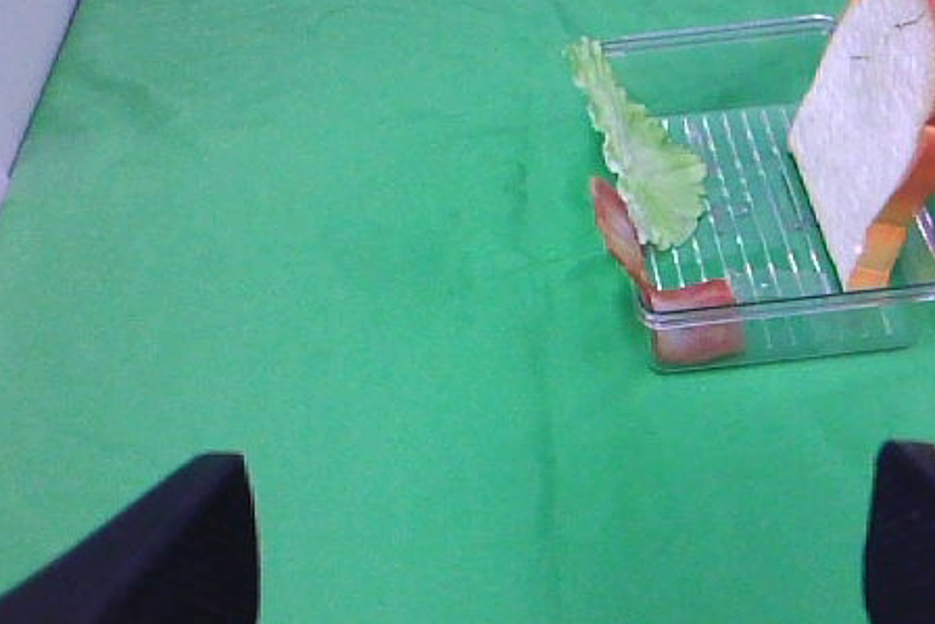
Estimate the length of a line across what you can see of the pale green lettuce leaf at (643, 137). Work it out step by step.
Physical size: about 10.4 cm
Endpoints: (607, 57), (688, 236)
Size in the image = sqrt((688 - 607)^2 + (236 - 57)^2) = 196 px
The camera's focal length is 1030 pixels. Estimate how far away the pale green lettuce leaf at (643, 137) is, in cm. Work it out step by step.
Depth = focal length * physical size / size in the image = 1030 * 10.4 / 196 = 54.7 cm
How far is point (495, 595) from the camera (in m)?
0.403
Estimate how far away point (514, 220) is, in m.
0.533
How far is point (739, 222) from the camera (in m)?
0.521
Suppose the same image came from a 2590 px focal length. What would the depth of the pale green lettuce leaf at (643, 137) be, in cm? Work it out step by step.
Depth = focal length * physical size / size in the image = 2590 * 10.4 / 196 = 137.4 cm
